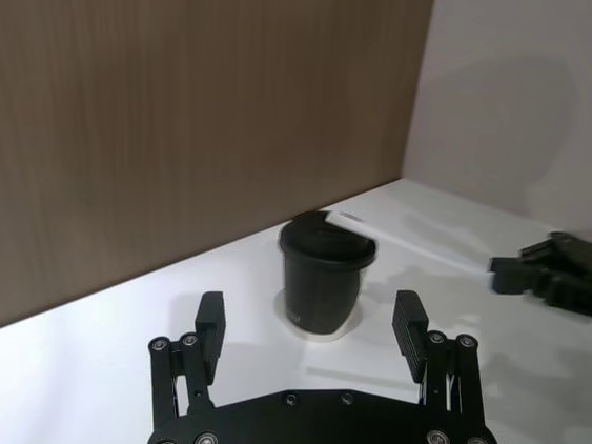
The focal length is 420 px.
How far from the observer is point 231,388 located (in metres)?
0.316

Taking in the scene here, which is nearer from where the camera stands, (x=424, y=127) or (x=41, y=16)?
(x=41, y=16)

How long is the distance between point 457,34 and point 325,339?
61.5 cm

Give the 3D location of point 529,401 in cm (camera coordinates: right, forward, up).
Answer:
(19.7, 34.7, -15.1)

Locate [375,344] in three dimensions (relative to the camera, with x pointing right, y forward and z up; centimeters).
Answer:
(7.4, 38.4, -11.4)

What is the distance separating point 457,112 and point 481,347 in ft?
1.663

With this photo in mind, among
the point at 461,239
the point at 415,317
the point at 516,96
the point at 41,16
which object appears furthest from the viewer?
the point at 516,96

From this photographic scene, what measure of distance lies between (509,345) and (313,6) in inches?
17.84

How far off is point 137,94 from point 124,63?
1.15 inches

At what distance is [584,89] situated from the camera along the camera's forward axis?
634 millimetres

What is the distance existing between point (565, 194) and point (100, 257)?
71.6cm

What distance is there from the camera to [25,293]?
1.237 feet

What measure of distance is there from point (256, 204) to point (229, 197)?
0.053 metres

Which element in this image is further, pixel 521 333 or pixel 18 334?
pixel 521 333

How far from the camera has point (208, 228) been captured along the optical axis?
1.715 ft

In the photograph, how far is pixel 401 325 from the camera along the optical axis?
0.159 meters

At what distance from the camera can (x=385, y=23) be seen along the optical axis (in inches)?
25.55

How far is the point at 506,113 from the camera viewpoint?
71.6 centimetres

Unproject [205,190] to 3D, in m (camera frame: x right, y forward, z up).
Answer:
(-0.108, 0.495, 0.037)

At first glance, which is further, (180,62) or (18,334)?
(180,62)

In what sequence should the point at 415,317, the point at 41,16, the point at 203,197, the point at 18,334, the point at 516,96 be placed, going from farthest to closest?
the point at 516,96 > the point at 203,197 > the point at 18,334 > the point at 41,16 > the point at 415,317

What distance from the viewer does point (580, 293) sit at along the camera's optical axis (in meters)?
0.245

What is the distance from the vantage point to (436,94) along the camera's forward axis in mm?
783
